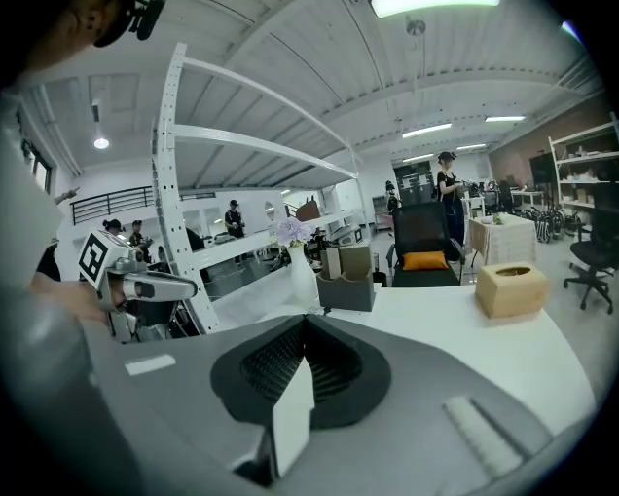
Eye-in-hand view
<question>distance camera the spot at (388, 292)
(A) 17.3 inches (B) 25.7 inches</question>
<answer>(A)</answer>
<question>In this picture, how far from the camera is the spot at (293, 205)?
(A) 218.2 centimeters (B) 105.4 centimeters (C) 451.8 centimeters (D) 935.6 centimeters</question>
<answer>(C)</answer>
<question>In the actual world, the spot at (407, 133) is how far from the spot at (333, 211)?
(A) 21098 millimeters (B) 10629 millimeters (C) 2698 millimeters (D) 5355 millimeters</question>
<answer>(C)</answer>
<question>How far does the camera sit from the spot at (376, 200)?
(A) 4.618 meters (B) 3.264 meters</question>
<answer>(A)</answer>
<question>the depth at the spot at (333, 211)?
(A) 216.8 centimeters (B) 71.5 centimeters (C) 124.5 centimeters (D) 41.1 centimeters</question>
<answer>(A)</answer>
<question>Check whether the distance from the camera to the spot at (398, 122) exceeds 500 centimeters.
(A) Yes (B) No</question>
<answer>(B)</answer>
